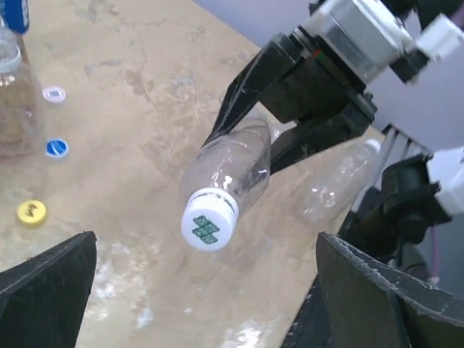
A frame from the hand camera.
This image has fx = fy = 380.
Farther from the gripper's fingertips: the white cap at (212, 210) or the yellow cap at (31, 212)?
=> The yellow cap.
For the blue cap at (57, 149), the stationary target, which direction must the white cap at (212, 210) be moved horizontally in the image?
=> Left.
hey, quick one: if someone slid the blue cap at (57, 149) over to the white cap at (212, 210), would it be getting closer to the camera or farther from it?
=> Closer.
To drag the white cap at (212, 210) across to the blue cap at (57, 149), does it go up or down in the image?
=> Up.
